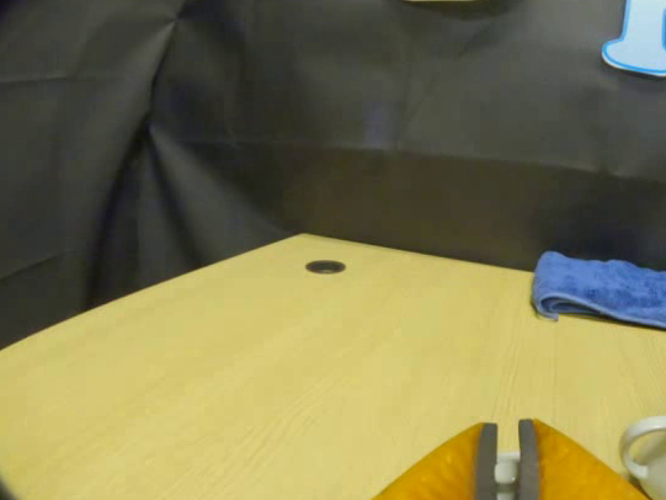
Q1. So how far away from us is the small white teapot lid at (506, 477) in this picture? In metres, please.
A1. 0.086

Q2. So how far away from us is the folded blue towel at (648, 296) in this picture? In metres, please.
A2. 0.379

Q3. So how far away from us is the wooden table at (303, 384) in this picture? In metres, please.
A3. 0.297

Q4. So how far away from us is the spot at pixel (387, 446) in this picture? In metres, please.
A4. 0.221

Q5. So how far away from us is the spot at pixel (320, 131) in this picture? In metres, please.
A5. 0.692

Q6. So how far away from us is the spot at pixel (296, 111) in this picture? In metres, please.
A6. 0.704

